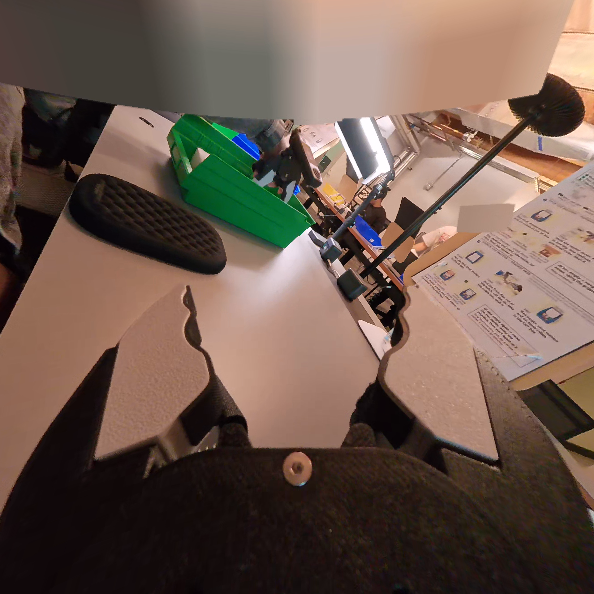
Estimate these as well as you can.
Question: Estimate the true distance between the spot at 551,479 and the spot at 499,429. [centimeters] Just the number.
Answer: 1.1

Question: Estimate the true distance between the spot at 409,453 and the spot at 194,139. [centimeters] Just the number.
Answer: 66.8

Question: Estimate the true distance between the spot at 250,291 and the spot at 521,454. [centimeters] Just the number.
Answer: 36.6

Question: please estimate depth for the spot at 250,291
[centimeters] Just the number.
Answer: 39.7

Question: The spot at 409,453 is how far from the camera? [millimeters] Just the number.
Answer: 65

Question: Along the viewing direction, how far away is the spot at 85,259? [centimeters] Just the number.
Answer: 23.9

